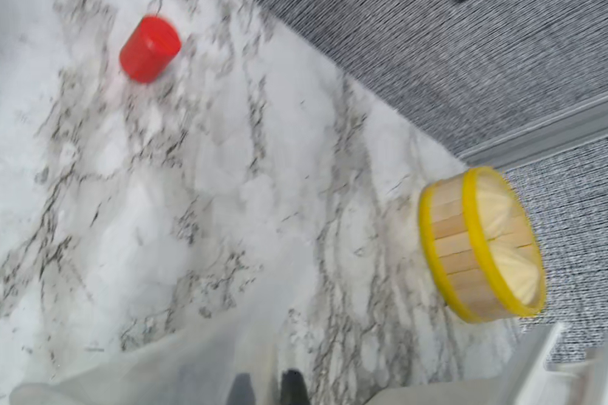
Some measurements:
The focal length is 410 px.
Input: Can u tell how long the red cylinder @ (150, 50) is
Use inches. Format: JSON
Output: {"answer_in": 1.7}
